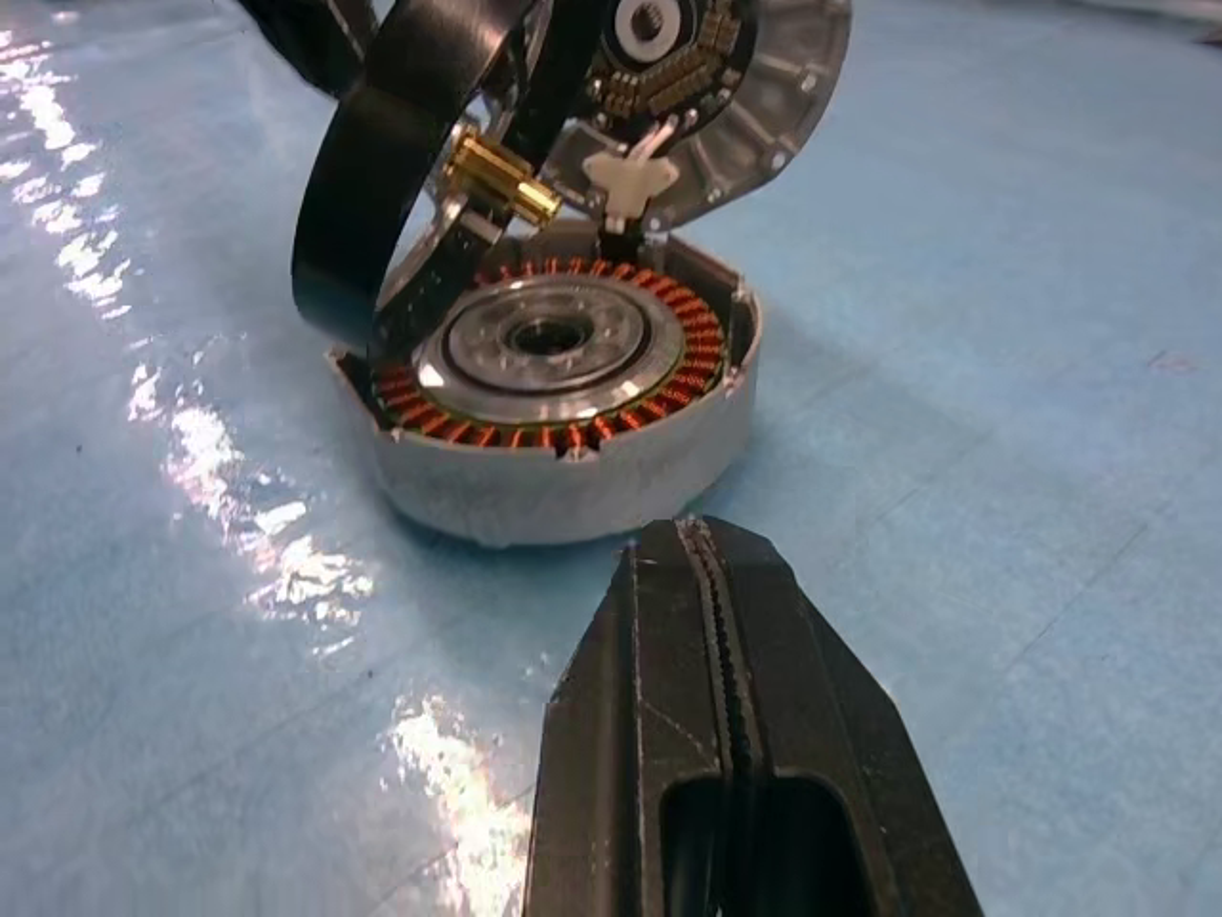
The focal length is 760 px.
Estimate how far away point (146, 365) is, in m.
0.232
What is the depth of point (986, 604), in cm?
15.5
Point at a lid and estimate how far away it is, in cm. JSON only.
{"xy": [707, 90], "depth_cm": 18.2}
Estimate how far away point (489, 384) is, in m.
0.162
